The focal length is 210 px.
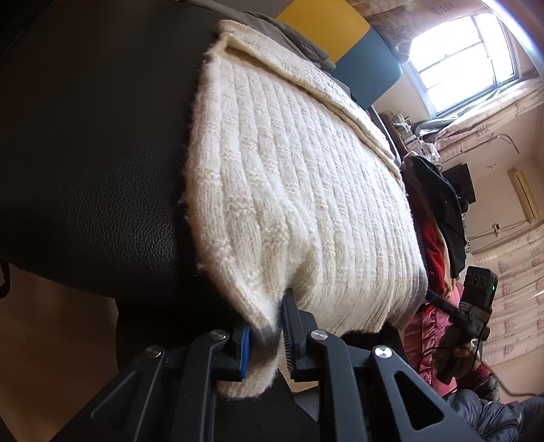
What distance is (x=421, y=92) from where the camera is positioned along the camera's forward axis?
1126 millimetres

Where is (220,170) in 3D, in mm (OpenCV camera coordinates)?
(-30, -30, 119)

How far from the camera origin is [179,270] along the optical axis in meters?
0.093

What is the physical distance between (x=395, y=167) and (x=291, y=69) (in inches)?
12.04

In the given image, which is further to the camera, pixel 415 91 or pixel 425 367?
pixel 415 91

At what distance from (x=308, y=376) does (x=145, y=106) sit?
176mm

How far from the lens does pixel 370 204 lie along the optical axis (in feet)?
0.802

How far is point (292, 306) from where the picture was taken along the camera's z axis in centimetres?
10.5

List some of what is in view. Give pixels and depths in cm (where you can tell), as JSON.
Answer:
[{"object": "cream sweater", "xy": [289, 176], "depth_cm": 16.1}, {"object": "black bench", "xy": [82, 152]}]

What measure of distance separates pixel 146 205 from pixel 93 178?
0.035 m

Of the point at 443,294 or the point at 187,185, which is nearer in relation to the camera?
the point at 187,185

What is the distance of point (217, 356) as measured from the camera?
6.9cm

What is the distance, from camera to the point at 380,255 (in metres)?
0.222

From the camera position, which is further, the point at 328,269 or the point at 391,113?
the point at 391,113

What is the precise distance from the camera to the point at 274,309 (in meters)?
0.108

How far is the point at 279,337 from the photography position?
0.099m

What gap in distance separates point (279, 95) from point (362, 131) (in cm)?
19.1

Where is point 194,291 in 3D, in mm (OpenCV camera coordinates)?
(-40, 36, 99)
